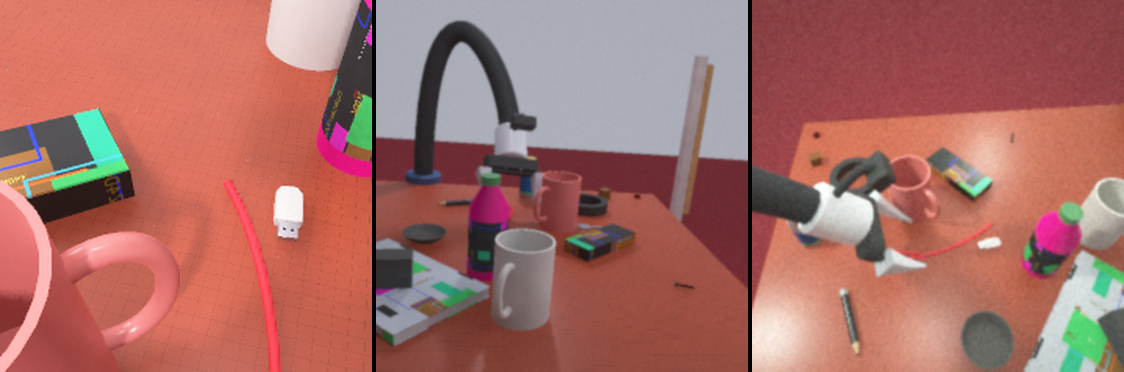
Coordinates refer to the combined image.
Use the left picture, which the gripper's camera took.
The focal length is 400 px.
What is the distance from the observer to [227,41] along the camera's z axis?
38.8 centimetres

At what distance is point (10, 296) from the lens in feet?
0.590

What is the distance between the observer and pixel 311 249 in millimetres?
233

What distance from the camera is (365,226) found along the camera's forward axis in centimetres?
24.5

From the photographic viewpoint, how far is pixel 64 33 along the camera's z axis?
0.390 meters

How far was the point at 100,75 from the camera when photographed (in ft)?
1.149
